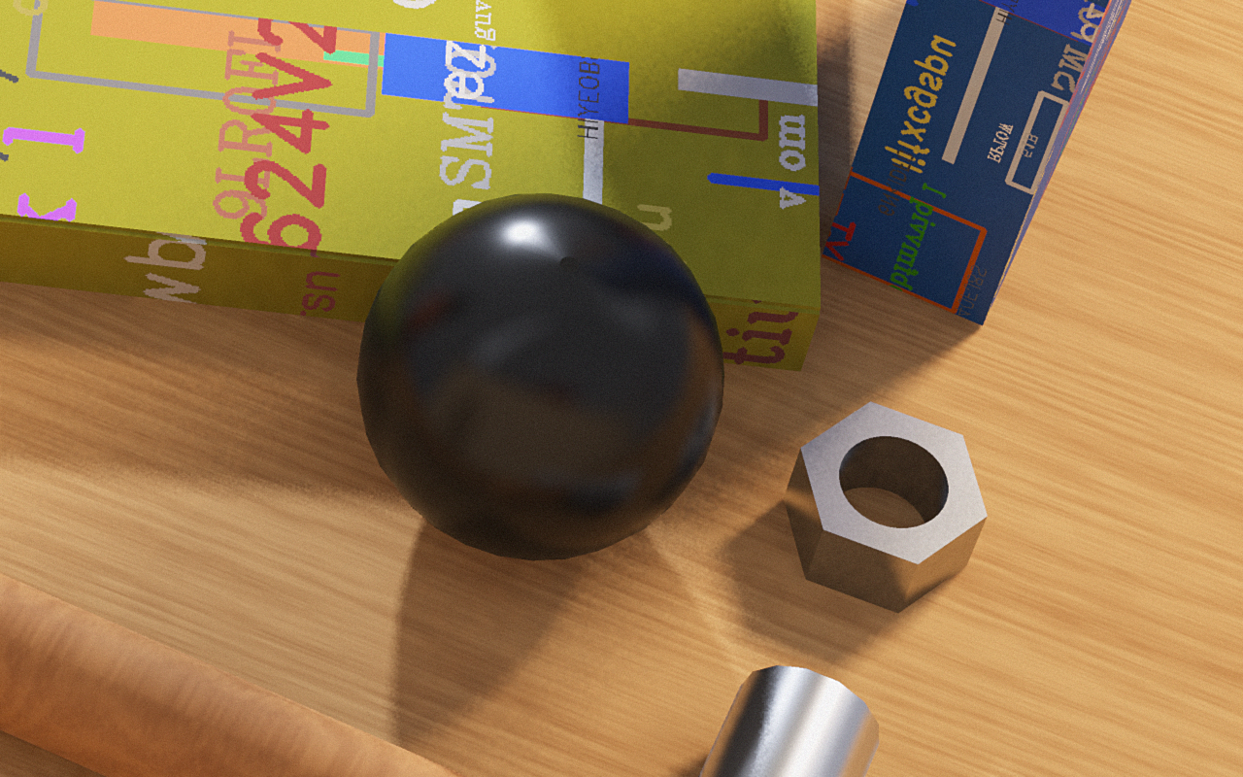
The distance between the lens and the ball at <540, 376> is 29 inches.
As the crow flies, the ball at <540, 376> to the spot at pixel <227, 538> is 3 inches.
Along the camera's viewing axis, the spot at pixel <227, 538> is 31 inches out.
